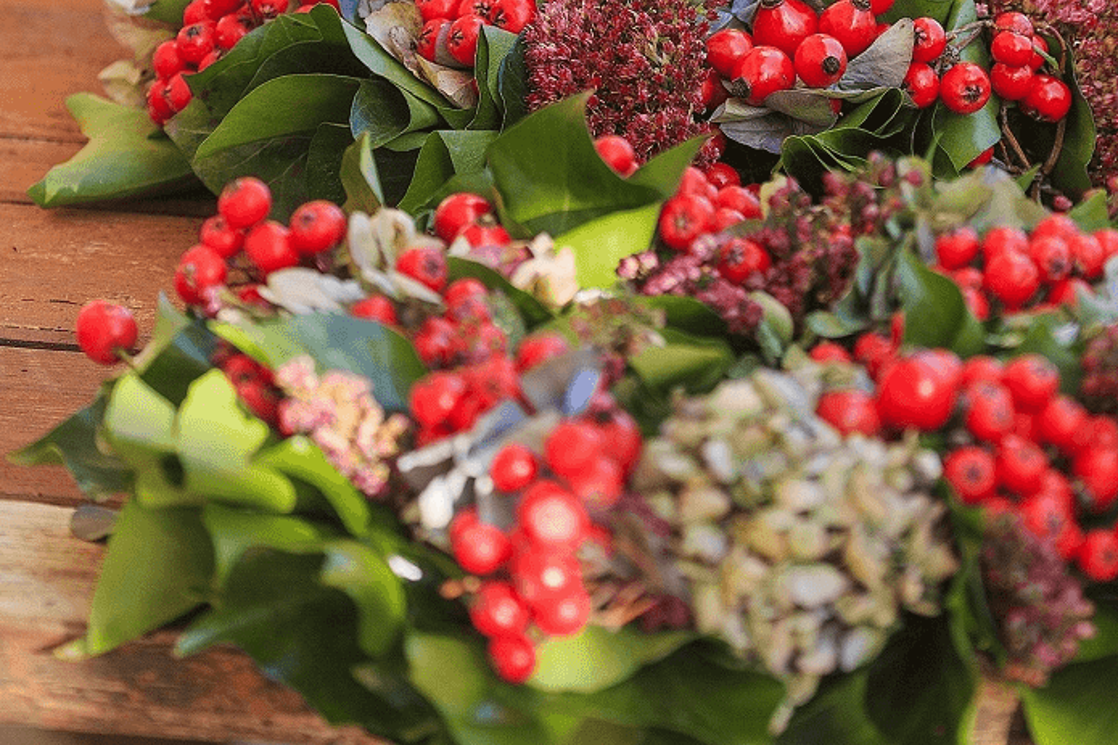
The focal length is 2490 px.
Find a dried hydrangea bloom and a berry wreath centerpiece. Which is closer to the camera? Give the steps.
Dried hydrangea bloom: pixel (795, 525), depth ≈ 42.7 cm
Berry wreath centerpiece: pixel (740, 0), depth ≈ 55.2 cm
Compare the depths: 42.7 < 55.2
Answer: dried hydrangea bloom
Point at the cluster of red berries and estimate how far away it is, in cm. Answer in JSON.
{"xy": [1007, 444], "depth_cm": 44.4}
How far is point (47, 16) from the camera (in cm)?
69.1
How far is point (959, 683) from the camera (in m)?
0.445
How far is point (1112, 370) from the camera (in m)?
0.454
